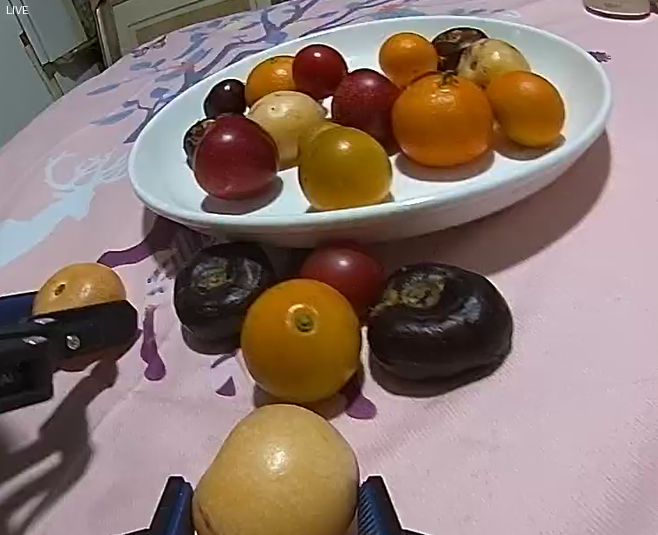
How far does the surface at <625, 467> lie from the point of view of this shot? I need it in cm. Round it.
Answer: around 12 cm
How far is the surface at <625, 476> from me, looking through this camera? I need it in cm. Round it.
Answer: around 12 cm
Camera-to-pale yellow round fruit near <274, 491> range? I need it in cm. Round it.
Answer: around 10 cm
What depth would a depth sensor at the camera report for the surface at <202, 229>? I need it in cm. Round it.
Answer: around 21 cm
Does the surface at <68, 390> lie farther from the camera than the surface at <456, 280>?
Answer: yes
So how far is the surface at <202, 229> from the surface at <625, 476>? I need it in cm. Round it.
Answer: around 17 cm
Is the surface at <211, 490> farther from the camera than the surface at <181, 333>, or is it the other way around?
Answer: the surface at <181, 333>
